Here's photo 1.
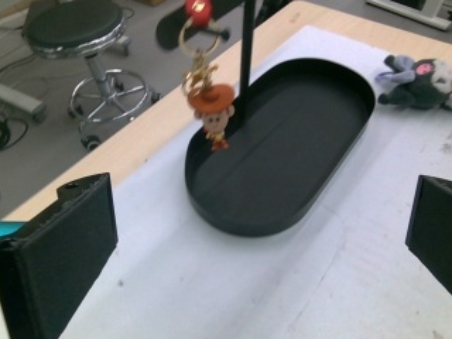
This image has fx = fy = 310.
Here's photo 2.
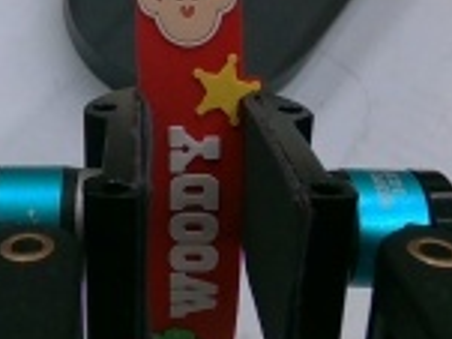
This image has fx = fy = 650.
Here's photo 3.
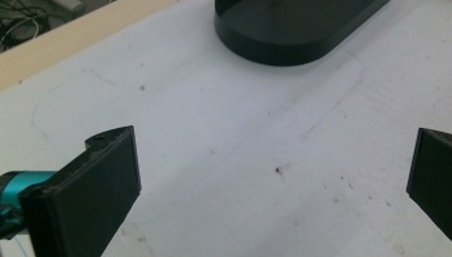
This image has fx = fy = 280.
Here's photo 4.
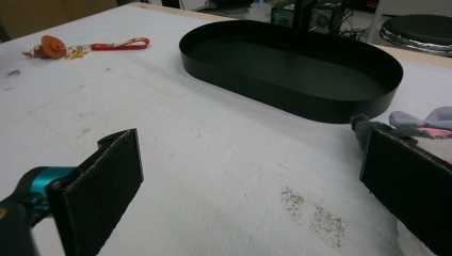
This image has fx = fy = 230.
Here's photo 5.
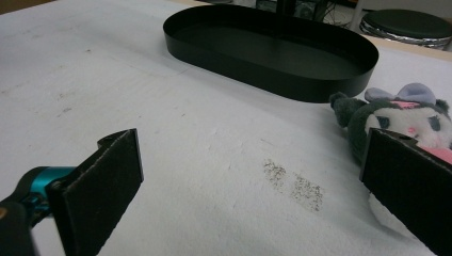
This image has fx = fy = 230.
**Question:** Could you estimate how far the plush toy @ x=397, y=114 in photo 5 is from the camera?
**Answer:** 15.8 centimeters

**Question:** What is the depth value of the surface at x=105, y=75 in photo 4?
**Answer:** 34.5 centimeters

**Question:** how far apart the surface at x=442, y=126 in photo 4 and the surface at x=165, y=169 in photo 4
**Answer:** 21.7 centimeters

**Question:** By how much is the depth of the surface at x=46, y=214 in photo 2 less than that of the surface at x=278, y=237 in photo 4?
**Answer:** 7.4 centimeters

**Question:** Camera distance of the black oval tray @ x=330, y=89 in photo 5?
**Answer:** 23.6 centimeters

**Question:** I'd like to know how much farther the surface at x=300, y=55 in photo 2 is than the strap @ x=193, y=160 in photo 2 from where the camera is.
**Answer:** 24.2 centimeters

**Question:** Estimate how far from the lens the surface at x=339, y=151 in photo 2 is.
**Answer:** 36.0 centimeters

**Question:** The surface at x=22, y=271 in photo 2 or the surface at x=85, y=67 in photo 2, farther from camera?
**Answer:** The surface at x=85, y=67 in photo 2

